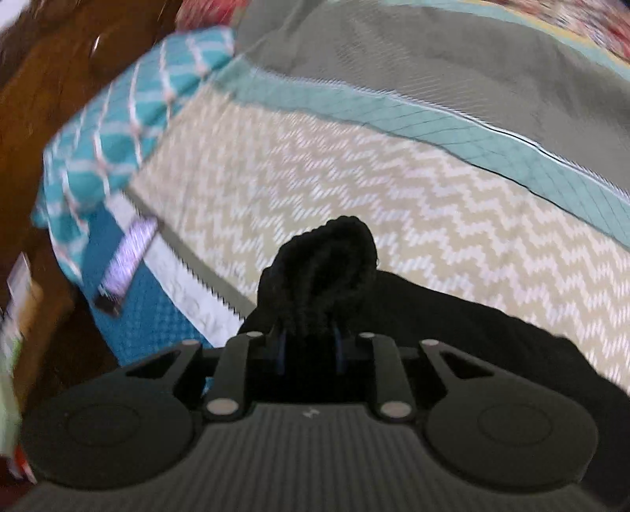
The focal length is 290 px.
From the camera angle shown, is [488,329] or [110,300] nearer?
[488,329]

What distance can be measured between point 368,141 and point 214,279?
226 mm

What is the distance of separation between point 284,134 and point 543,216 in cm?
32.5

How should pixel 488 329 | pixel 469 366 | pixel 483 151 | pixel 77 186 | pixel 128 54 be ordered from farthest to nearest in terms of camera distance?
1. pixel 128 54
2. pixel 77 186
3. pixel 483 151
4. pixel 488 329
5. pixel 469 366

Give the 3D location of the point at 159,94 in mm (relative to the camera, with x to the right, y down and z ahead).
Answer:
(-290, -308, 457)

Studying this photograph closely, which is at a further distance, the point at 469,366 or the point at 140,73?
the point at 140,73

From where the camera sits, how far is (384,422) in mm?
53

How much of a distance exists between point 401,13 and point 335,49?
15.0 cm

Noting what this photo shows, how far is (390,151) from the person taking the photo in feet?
0.995

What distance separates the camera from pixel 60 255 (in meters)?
0.368

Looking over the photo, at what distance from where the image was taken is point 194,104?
47.7cm

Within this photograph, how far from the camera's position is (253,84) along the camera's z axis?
467 millimetres

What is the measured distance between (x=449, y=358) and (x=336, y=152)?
28.3 centimetres

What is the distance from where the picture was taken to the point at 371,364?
0.079 m

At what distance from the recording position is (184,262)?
292 mm

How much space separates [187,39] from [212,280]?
569 millimetres

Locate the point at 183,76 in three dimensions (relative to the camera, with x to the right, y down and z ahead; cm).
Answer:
(-25.2, -35.5, 47.4)

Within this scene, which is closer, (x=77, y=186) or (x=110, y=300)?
(x=110, y=300)

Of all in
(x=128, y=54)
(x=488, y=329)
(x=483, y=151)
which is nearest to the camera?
(x=488, y=329)

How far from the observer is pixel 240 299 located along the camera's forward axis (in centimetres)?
25.5

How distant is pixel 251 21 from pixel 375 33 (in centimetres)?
28.6

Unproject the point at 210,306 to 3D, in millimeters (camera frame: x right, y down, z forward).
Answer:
(-91, 49, 258)

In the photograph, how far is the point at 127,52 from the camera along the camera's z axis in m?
0.564
